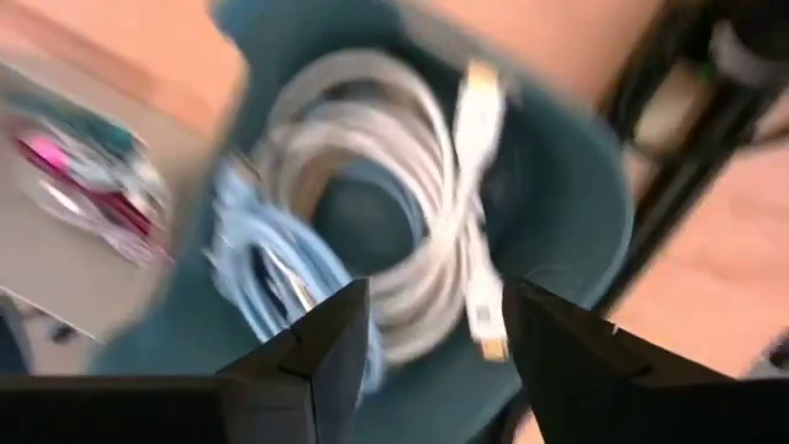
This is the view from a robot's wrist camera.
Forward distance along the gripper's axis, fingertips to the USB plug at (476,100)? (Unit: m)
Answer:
0.079
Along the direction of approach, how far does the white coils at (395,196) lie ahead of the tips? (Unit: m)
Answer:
0.158
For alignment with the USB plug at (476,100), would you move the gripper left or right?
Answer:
right
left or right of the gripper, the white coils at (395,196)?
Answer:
left
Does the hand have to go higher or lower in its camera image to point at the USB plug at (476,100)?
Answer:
up
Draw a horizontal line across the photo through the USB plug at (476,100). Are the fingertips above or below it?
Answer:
below
